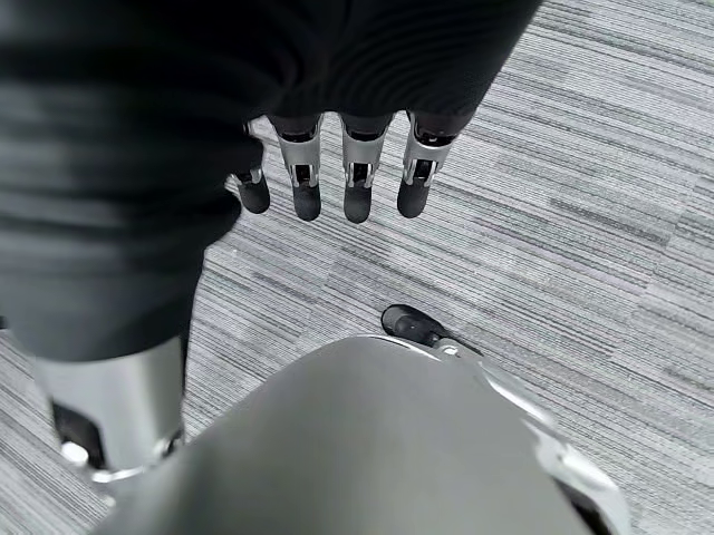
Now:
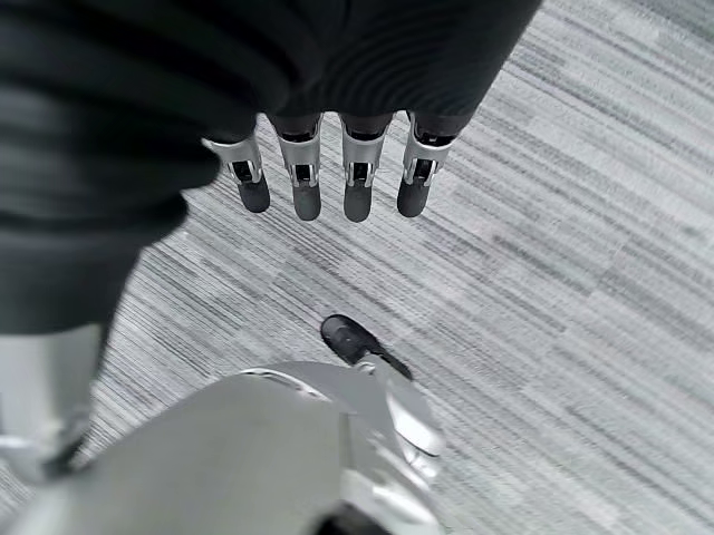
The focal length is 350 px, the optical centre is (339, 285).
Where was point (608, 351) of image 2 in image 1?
[700, 301]
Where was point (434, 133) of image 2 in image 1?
on the gripper
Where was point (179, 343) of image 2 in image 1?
[243, 358]
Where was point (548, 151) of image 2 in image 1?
[591, 103]
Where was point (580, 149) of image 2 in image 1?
[626, 95]
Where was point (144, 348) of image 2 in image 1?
[211, 367]
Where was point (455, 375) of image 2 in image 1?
[533, 351]
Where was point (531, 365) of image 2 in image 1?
[616, 328]
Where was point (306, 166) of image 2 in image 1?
on the gripper
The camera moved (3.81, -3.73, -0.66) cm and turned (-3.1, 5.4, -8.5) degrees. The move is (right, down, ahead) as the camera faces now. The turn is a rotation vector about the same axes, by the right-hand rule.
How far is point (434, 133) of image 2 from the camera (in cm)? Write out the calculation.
Same point in image 1: it moves with the camera, so can't triangulate
Estimated depth ~ 11.7 cm
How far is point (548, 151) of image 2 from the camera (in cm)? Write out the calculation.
Same point in image 1: (591, 103)
Lens distortion: small
Corrected for the turn = (591, 103) rotated by (3.1, -5.4, 8.5) degrees = (574, 127)
Parallax in x = 574 - 548 = 26 px
Pixels from centre = 574 - 339 = 235 px
Depth = (focal length * move right - pixels from centre * move ahead) / parallax = (350 * 3.81 - 235 * (-0.66)) / 26 = (1333.5 - (-155.1)) / 26 = 1488.6 / 26 = 57.3 cm
